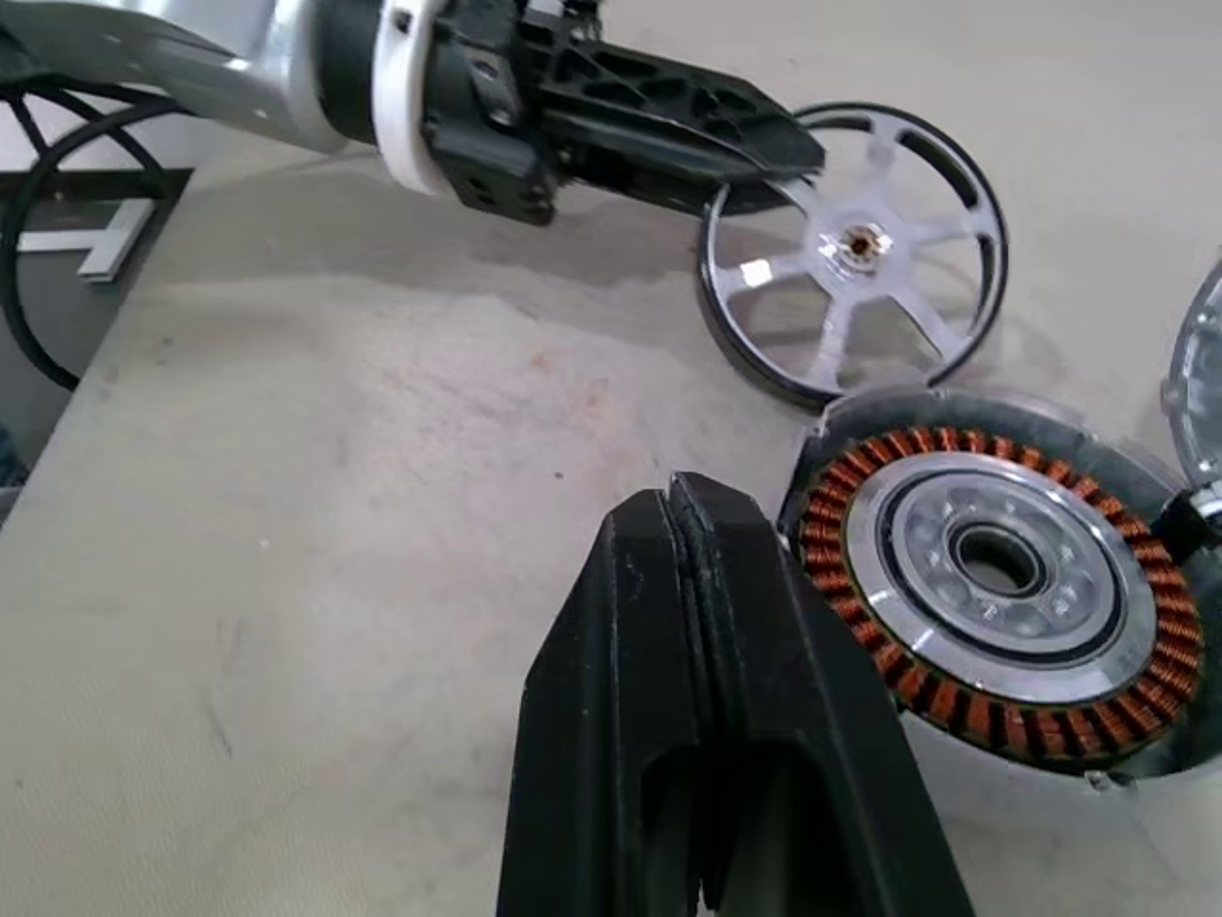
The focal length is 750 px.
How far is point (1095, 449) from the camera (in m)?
0.164
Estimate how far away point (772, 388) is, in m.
0.212
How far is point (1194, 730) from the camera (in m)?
0.128
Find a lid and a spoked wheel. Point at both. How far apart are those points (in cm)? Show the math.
Lid: at (1194, 383), depth: about 15.2 cm
Spoked wheel: at (860, 243), depth: about 20.7 cm
Gap across the image: about 6.7 cm
Depth gap = 20.7 - 15.2 = 5.5 cm
Straight-line distance = sqrt(gap across the image^2 + depth gap^2) = sqrt(6.7^2 + 5.5^2) = 8.7 cm
